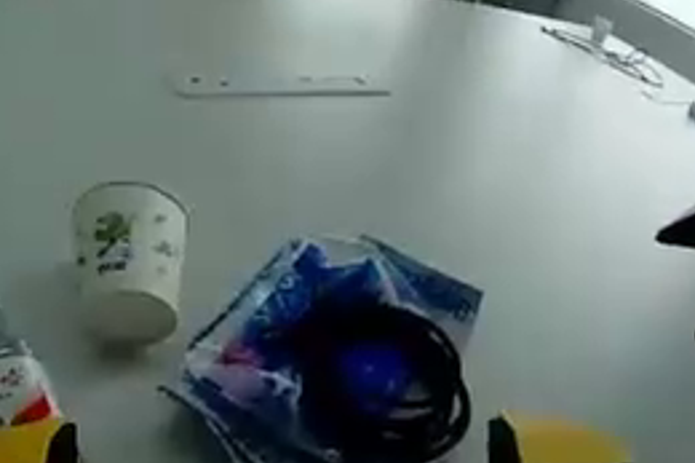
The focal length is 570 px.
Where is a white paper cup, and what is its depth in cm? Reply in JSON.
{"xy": [126, 223], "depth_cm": 30.2}
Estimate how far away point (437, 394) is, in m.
0.29
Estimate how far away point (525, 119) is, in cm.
77.5
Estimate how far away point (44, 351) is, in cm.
28.4
